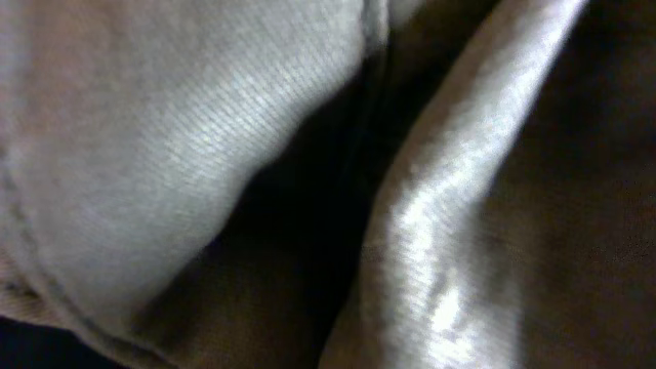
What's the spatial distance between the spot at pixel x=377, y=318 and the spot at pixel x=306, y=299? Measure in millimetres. ~19 mm
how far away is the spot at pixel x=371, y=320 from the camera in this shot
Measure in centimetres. ~6.3 cm
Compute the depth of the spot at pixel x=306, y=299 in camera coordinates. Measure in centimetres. ~7.5 cm
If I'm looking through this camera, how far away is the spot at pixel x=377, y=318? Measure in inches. ~2.5 in
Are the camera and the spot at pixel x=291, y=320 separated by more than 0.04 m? Yes
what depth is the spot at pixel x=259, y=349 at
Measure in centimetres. ~7.0 cm
